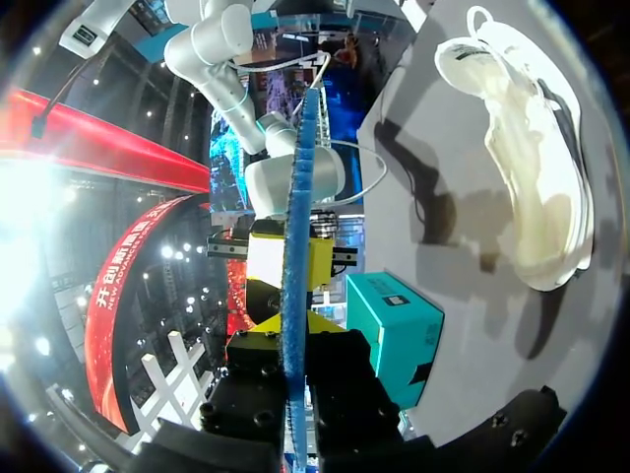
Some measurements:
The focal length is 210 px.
1. Is the spot at (457, 321) more than 190 millimeters from where the picture was taken?
Yes
2. Compute the norm of the vector from the spot at (194, 283) to the spot at (457, 321).
6210 millimeters
3. Which lies at a shorter distance from the camera: the spot at (194, 283) or the spot at (477, 249)?
The spot at (477, 249)
4. Report the depth value at the spot at (430, 310).
358 millimeters
5. In this image, which is closer: the spot at (449, 220) or the spot at (385, 115)?
The spot at (449, 220)
6. How much distance separates the camera from the spot at (212, 311)?
5870 millimeters
7. How much distance lies between the spot at (385, 115) and the spot at (477, 249), point to point?
513 millimeters
